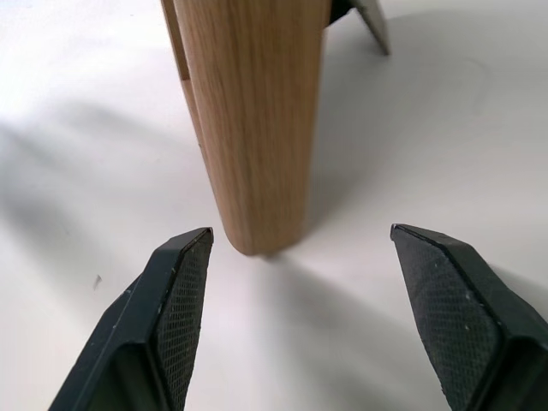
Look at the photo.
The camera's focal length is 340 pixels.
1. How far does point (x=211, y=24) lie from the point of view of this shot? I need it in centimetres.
7.3
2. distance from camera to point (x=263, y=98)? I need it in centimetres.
8.4
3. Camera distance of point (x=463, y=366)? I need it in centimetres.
6.6
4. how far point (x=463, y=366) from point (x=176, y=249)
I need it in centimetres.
6.4
